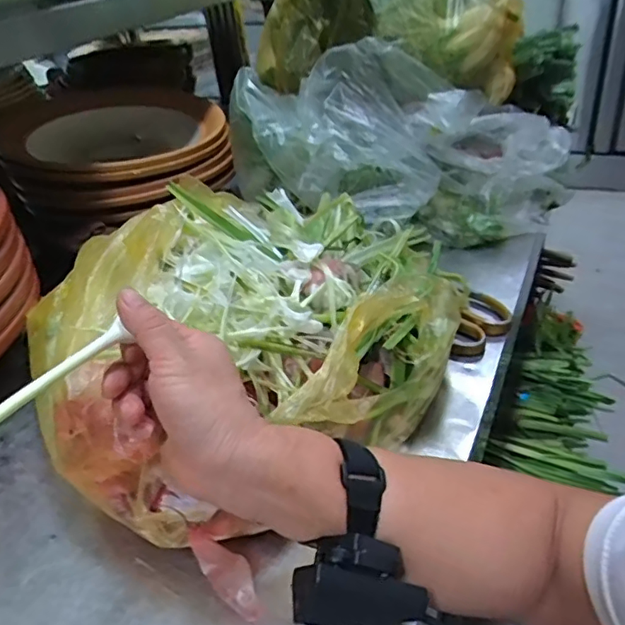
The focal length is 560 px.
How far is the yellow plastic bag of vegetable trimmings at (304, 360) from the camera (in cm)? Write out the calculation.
Opposite edges: (421, 229), (141, 537)
Physical span ≈ 38.0 cm
Apparent span = sqrt((421 - 141)^2 + (537 - 229)^2) = 416 px
Depth = focal length * physical span / apparent span = 560 * 38.0 / 416 = 51.2 cm
